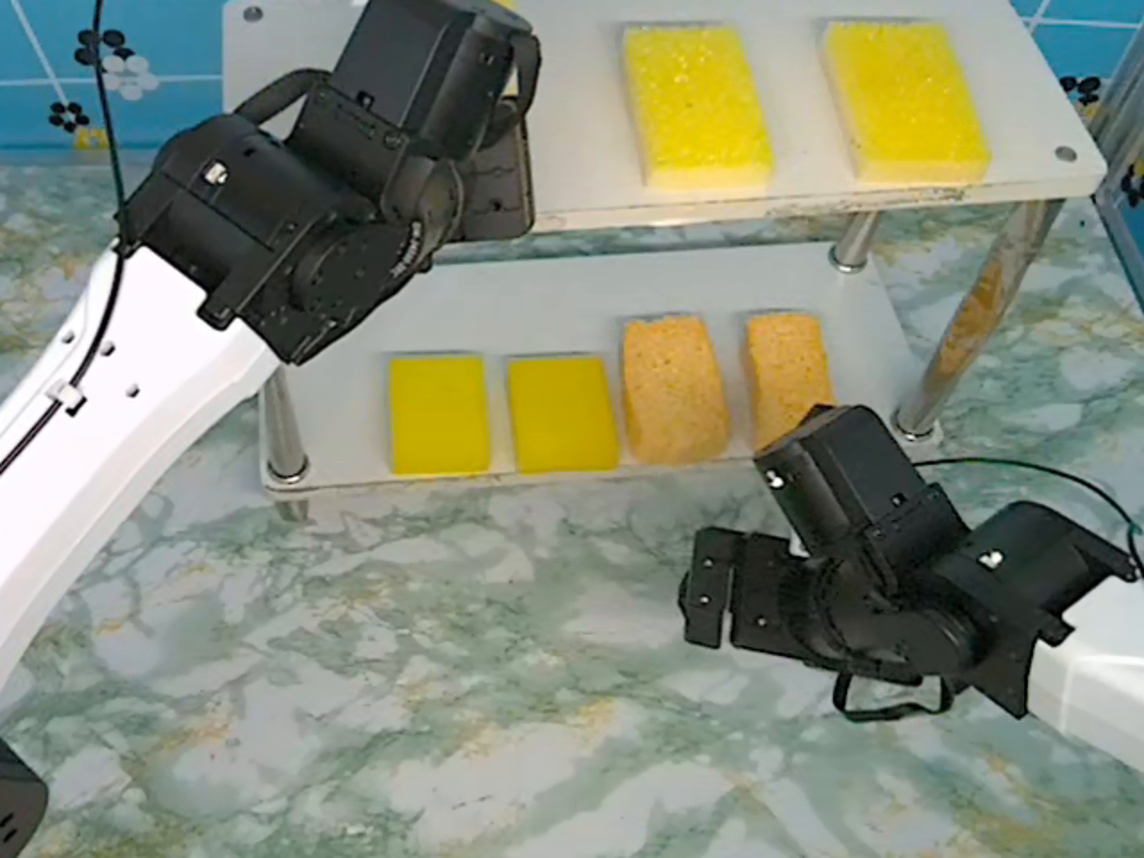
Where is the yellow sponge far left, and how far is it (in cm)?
(435, 404), 97.2 cm
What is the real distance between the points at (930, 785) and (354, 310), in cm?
61.4
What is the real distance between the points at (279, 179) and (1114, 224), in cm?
105.2
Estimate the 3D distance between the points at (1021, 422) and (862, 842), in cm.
37.4
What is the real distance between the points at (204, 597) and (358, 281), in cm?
53.8
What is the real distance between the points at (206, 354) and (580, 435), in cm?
54.9
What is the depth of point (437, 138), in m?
0.52
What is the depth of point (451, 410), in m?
0.97
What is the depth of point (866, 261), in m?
1.06
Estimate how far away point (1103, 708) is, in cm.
52.7
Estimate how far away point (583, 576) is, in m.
0.96
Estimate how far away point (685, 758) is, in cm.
88.0
